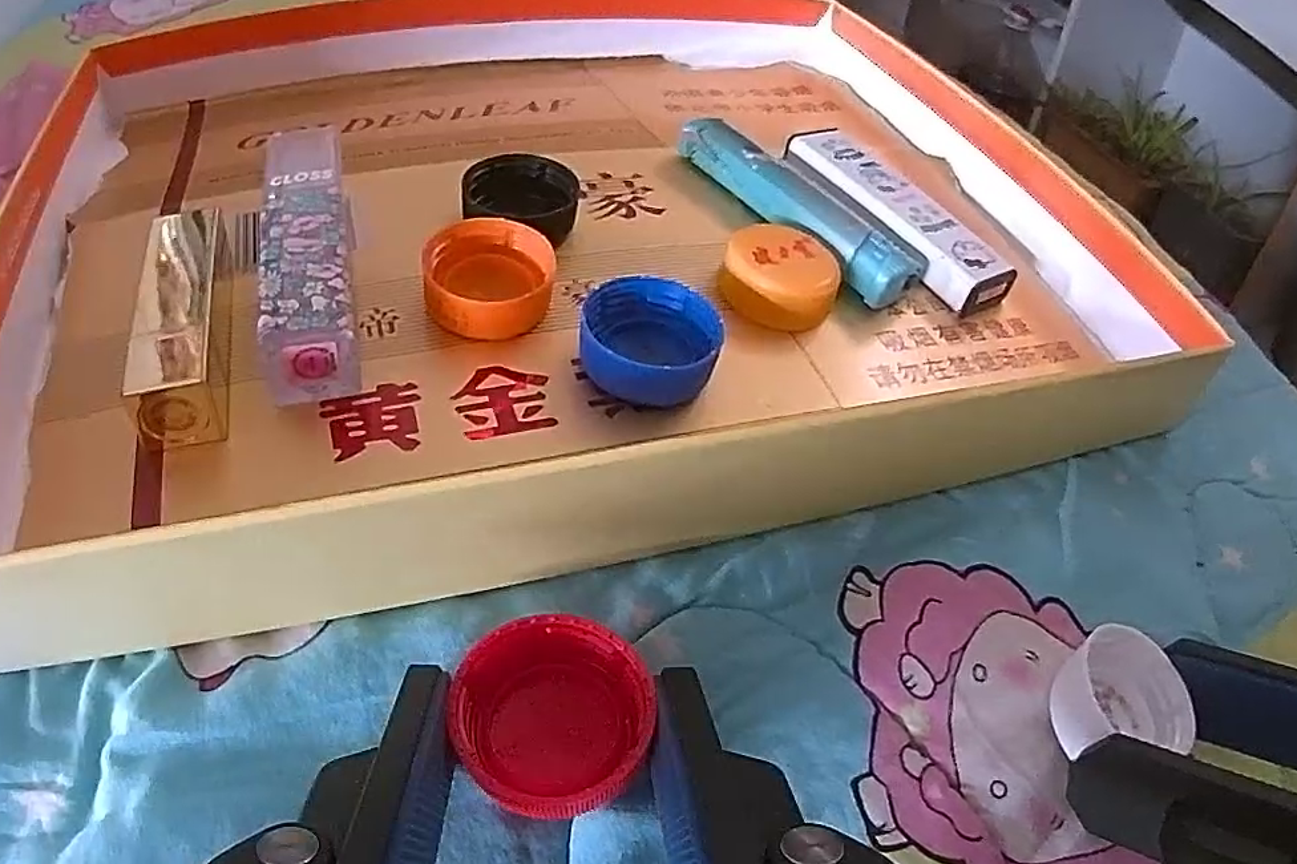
In standard image coordinates, is the x value of the shallow orange-rimmed cardboard tray seen at (1100, 319) less than half the image width?
Options: yes | no
no
If a ripple spread out evenly in all directions from the camera, which object would it pass second, the red bottle cap seen at (546, 703) or the orange cap seen at (775, 271)?
Options: the red bottle cap | the orange cap
the orange cap
Suppose a fan blew on the shallow orange-rimmed cardboard tray seen at (1100, 319) from the side that faces the centre of the picture. Which way would it get pushed, right or left?
Options: left | right
right
